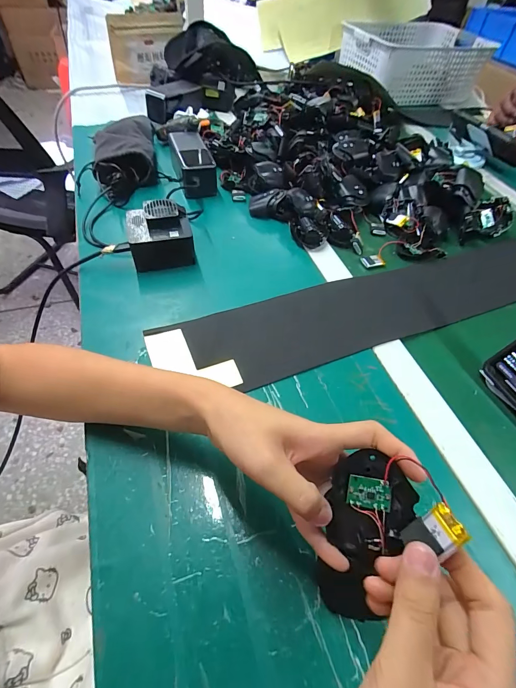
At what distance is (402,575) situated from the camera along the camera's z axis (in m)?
0.156

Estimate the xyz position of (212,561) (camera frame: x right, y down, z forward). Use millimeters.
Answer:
(-34, 163, 247)

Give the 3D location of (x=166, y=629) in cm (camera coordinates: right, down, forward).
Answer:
(-6.1, 19.1, 22.1)

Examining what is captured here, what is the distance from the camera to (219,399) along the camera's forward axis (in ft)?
0.740

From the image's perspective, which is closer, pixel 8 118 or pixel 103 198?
pixel 103 198

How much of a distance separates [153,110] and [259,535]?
30.01 inches

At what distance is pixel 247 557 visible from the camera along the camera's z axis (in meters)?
0.250

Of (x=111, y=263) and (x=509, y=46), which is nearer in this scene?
(x=111, y=263)

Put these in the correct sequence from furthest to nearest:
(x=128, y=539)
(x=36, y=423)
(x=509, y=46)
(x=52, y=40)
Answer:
(x=52, y=40) > (x=509, y=46) > (x=36, y=423) > (x=128, y=539)

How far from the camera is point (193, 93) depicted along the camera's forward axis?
0.695m

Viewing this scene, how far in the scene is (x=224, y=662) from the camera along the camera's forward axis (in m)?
0.213

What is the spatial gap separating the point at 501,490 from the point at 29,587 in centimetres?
45.6

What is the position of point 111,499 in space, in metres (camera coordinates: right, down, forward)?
(-0.119, 0.126, 0.268)

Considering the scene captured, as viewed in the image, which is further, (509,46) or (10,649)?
(509,46)

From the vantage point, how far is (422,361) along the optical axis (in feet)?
1.261

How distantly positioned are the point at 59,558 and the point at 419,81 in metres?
1.189

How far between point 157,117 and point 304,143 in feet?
0.989

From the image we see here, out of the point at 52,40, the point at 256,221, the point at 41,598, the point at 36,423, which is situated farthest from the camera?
the point at 52,40

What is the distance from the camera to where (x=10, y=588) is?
323mm

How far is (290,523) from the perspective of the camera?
264 millimetres

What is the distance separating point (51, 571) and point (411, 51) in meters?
1.156

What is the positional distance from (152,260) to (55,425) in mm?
847

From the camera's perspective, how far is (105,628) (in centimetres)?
22.0
